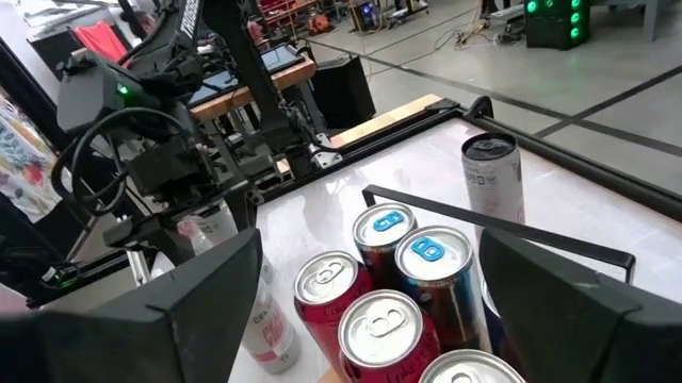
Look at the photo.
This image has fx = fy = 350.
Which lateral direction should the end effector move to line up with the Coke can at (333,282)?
left

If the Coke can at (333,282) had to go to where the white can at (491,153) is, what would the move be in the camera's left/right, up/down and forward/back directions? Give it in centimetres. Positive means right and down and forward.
(15.7, -10.5, 8.9)

